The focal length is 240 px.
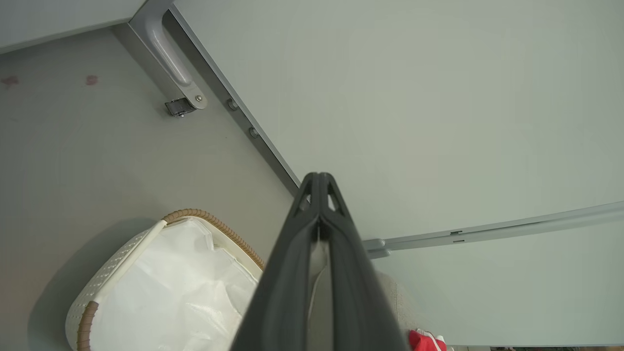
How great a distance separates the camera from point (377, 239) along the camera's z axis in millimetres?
881

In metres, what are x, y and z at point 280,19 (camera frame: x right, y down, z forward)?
(-0.065, -0.328, 0.492)

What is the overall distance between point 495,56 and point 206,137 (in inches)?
25.88

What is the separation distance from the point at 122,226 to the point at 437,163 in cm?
70.4

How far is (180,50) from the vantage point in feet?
1.976

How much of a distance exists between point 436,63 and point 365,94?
155 millimetres

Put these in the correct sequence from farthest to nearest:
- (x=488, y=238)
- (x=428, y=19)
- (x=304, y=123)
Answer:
(x=488, y=238), (x=304, y=123), (x=428, y=19)

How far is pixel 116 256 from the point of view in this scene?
1.028ft

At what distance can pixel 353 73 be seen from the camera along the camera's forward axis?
1.747 ft

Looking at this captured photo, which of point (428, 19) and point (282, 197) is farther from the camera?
point (282, 197)

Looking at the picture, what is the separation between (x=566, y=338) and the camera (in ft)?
3.374

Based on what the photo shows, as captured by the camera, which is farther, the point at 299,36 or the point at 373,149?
the point at 373,149

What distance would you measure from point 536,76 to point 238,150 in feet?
2.325

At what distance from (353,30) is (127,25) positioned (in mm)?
474

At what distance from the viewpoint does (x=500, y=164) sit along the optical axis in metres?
0.592

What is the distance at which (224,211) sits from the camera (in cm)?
59.6

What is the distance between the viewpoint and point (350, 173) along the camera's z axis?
0.715 meters

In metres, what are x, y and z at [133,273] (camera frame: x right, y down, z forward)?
(-0.263, 0.145, 0.351)

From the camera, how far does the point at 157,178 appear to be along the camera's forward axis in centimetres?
48.0

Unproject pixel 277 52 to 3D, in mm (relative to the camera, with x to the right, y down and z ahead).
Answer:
(-77, -281, 537)

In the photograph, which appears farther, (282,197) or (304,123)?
(282,197)

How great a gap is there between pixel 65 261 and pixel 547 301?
1.423 meters

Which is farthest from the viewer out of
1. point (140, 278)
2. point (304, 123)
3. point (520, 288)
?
point (520, 288)
